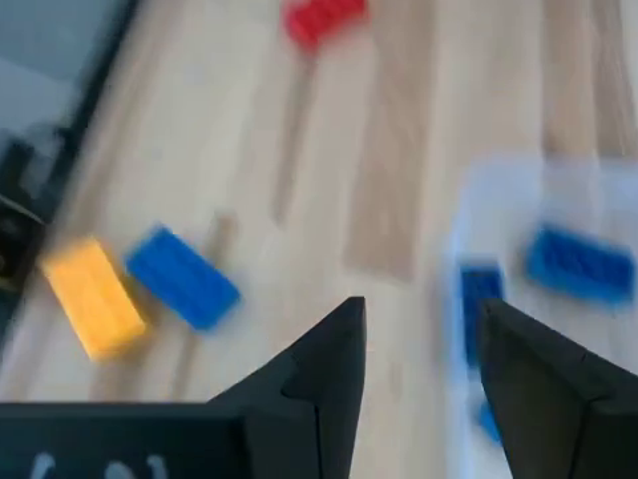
Question: If this camera image were flipped horizontally twice, which side of the red block at (305, 31) would the blue block at (169, 268) be on: left or right?
Answer: left

Question: Drawing a vertical line through the yellow-orange block at (104, 317), how many of the red block at (305, 31) and the yellow-orange block at (104, 317) lie strictly to its left in the picture: one or none?
Answer: none

Question: Hit the blue block at (169, 268) sideways toward the farthest side edge of the frame. Which way is that, left or right?
Answer: right

Question: Zoomed in at the bottom of this image and scrolling up, which of the blue block at (169, 268) or the red block at (305, 31) comes into view first?
Answer: the blue block

Question: With a dark bar growing down from the image's top, would the yellow-orange block at (104, 317) stay uncovered longer than the red block at (305, 31)?
Answer: yes

